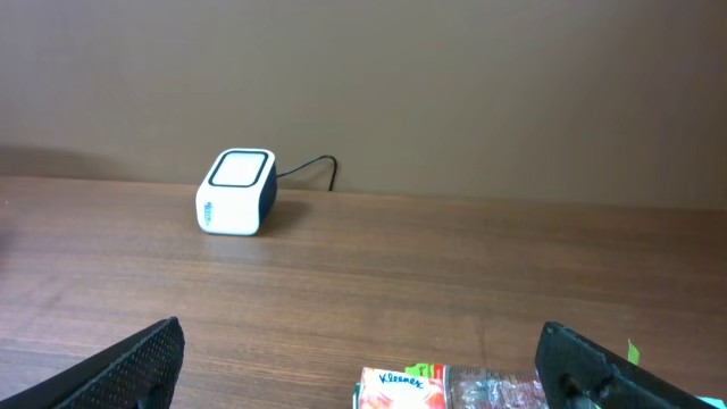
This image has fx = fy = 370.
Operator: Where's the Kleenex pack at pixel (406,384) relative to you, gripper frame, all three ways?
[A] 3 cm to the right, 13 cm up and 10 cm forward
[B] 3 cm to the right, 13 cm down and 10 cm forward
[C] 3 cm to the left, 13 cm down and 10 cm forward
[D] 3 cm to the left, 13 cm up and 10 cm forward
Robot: [B] 3 cm to the right, 13 cm down and 10 cm forward
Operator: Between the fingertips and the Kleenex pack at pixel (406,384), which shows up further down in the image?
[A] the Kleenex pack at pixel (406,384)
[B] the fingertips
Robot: [A] the Kleenex pack at pixel (406,384)
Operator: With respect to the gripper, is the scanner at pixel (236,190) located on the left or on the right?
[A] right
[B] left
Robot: [B] left
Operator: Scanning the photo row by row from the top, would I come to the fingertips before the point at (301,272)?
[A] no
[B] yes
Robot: [A] no
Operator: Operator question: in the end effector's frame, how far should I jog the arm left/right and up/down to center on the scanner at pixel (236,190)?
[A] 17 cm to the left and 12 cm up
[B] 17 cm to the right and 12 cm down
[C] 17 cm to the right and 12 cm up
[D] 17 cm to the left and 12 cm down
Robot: [D] 17 cm to the left and 12 cm down
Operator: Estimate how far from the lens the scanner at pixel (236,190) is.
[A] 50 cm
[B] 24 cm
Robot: [A] 50 cm
